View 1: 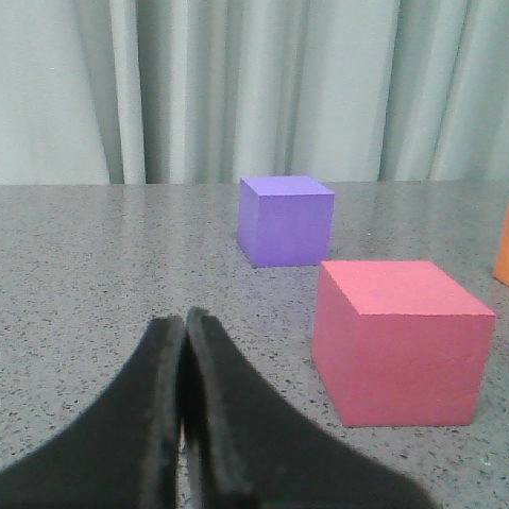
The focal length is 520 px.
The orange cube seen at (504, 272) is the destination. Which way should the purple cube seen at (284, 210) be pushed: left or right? right
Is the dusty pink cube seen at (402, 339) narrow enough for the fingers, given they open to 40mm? no
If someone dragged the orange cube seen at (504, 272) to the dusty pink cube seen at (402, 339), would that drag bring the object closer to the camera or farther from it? closer
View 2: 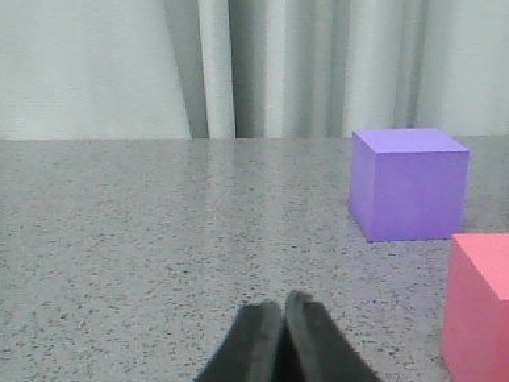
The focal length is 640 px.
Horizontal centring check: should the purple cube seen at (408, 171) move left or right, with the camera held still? left
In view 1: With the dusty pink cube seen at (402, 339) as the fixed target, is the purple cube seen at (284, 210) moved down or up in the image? down
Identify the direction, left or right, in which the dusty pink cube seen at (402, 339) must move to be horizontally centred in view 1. left
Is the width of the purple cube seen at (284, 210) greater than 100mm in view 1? no
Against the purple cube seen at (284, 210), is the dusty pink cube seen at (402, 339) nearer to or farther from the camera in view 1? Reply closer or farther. closer
